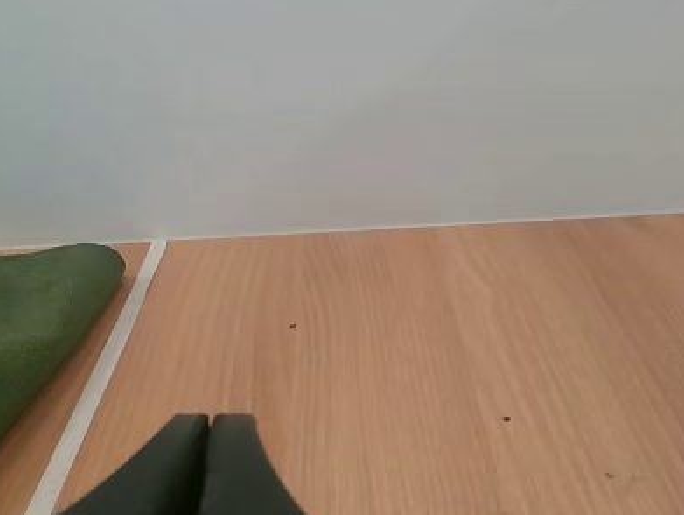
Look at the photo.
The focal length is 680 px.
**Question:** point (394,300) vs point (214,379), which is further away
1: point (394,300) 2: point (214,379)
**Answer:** 1: point (394,300)

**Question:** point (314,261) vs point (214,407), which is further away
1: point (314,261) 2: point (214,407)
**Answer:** 1: point (314,261)

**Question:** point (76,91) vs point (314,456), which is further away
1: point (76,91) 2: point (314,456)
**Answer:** 1: point (76,91)

